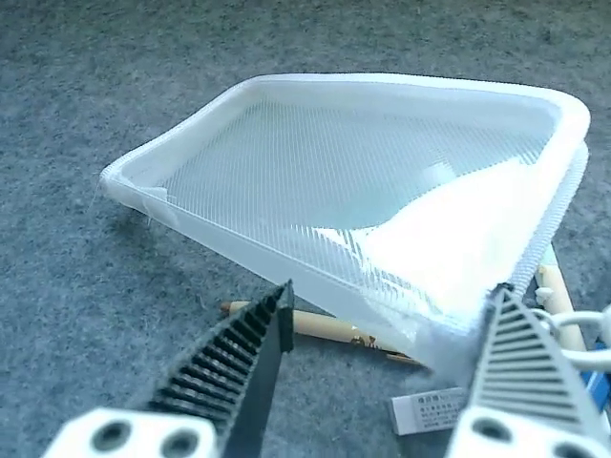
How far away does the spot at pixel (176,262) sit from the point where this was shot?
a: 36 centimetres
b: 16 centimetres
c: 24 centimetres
c
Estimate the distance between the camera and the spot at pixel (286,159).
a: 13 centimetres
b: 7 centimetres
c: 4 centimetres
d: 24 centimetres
d
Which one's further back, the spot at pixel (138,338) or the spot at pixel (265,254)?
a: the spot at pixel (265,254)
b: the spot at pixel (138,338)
b
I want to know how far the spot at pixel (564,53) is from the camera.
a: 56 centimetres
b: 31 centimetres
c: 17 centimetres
b
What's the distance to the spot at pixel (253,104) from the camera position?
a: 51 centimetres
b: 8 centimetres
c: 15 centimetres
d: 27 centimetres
d
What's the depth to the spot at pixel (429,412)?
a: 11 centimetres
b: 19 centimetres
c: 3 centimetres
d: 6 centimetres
b
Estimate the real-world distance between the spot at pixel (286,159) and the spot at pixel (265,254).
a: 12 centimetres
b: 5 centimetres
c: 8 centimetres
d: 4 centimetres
c
